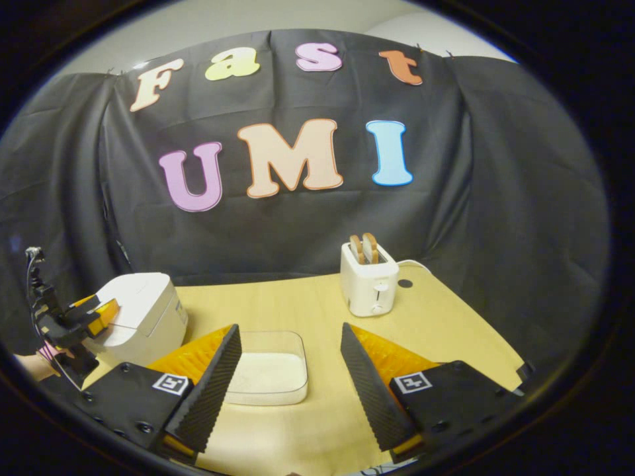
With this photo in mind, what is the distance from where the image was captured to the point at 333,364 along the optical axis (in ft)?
1.288

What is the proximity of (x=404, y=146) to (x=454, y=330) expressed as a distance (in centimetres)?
76.3

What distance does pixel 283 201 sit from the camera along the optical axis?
0.777 meters

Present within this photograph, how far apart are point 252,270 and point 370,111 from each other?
35.39 inches

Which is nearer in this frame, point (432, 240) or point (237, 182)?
point (237, 182)

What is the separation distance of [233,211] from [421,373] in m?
0.810

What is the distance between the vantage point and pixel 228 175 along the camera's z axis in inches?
27.95

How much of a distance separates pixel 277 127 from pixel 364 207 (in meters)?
0.477

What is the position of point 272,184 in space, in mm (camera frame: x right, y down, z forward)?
(-160, -223, 745)

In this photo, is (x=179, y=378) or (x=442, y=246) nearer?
(x=179, y=378)

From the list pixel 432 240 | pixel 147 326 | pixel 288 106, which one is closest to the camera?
pixel 147 326

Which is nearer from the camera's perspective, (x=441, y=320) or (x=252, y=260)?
(x=441, y=320)

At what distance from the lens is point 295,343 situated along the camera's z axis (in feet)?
1.276

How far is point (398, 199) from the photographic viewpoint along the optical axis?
0.808 metres

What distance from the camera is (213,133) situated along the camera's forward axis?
63.7 centimetres

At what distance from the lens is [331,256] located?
34.42 inches

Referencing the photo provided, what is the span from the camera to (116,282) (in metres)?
0.367

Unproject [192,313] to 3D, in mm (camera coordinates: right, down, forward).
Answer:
(-396, 276, 553)

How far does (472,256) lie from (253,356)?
3.424ft

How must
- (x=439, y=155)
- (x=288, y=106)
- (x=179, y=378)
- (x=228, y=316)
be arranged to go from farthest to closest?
(x=439, y=155) > (x=288, y=106) > (x=228, y=316) > (x=179, y=378)

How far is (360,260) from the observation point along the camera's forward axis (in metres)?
0.560

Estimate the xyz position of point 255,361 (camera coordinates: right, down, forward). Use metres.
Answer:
(-0.130, 0.313, 0.385)

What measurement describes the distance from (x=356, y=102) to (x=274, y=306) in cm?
90.4
